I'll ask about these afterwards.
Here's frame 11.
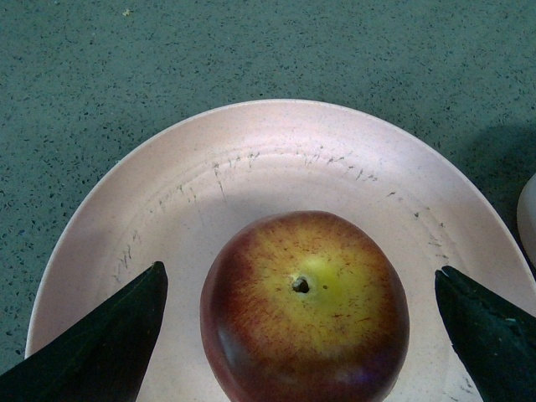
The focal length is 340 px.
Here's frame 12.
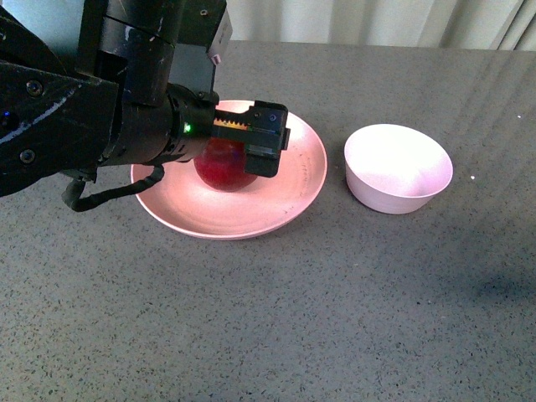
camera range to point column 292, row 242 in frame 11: 11.0 centimeters
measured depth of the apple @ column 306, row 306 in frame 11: 10.0 centimeters
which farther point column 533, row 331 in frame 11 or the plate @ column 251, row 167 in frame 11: the plate @ column 251, row 167 in frame 11
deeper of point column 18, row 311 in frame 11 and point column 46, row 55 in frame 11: point column 46, row 55 in frame 11
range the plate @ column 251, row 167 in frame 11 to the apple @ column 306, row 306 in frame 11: 11.2 centimeters
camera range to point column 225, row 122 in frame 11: 19.0 centimeters
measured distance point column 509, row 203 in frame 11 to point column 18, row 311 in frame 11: 27.6 centimeters
